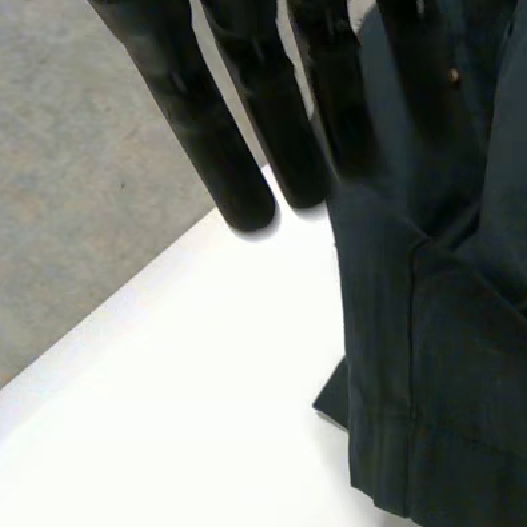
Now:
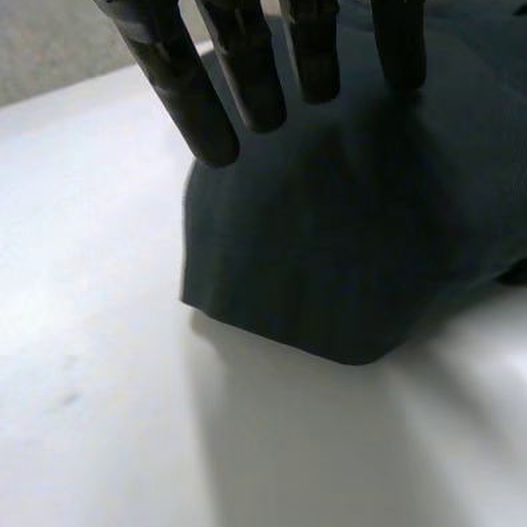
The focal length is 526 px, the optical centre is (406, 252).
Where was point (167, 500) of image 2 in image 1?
out of view
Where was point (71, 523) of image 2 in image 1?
out of view
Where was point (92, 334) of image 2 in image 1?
[312, 505]
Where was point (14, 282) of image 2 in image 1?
[217, 477]
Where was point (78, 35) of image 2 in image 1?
[139, 223]
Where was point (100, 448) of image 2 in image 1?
out of view
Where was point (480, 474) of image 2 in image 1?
out of view
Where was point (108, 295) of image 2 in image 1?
[305, 465]
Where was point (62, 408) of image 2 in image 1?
out of view
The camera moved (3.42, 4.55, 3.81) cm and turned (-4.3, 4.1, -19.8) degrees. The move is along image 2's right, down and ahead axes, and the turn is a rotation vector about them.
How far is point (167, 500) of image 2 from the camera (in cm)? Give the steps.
In image 1: out of view, so can't triangulate
Depth ≈ 16.5 cm
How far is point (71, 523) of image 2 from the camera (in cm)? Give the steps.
In image 1: out of view, so can't triangulate
Depth ≈ 16.3 cm
